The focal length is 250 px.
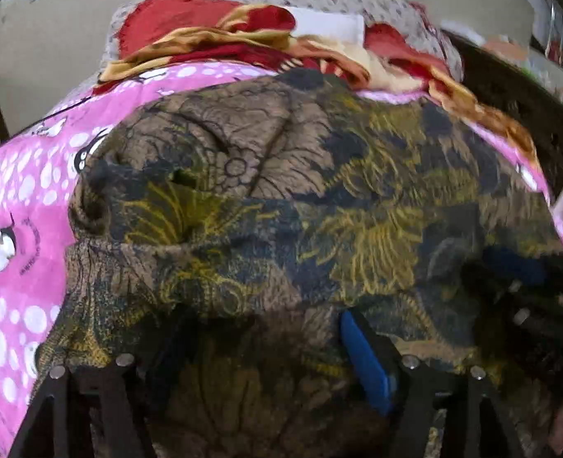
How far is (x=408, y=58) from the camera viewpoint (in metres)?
0.322

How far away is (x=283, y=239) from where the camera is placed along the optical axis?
0.123m

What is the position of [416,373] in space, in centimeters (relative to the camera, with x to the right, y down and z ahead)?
(4.5, 4.5, 6.3)

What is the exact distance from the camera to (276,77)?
0.543 ft

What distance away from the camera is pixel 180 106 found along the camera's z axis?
0.136m

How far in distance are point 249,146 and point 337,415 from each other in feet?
0.456

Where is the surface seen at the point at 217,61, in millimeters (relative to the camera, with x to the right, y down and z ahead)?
(-62, -172, 211)

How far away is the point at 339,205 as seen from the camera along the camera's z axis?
0.133 meters

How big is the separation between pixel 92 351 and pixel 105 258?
44 millimetres

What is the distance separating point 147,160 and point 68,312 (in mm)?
90

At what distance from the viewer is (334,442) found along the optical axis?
0.076 m

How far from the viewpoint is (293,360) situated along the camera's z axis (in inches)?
3.94

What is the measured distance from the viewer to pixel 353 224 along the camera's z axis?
128 mm

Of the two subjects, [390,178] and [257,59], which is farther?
[257,59]

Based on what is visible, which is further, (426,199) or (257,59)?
(257,59)

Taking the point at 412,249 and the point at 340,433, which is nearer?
the point at 340,433

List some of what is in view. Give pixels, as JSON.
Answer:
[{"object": "pink penguin bedspread", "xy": [1, 192]}]

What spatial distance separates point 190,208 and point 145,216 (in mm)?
23
